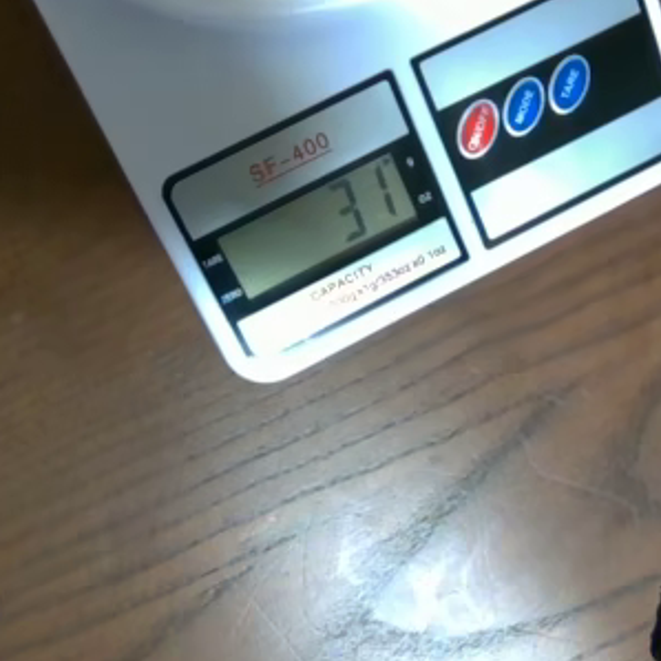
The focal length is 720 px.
> Hey, how would you shift the display at (x=357, y=206) so it ends up where the white digital scale at (x=372, y=140) is? Use the camera's left/right, up/down and forward/back. Give it in cm. Use signs: + is left and down and forward. Return JSON.
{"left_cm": -0.4, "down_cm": -1.7, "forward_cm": -0.3}
> Given a 3 cm finger opening, is the display too wide? Return JSON.
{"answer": false}
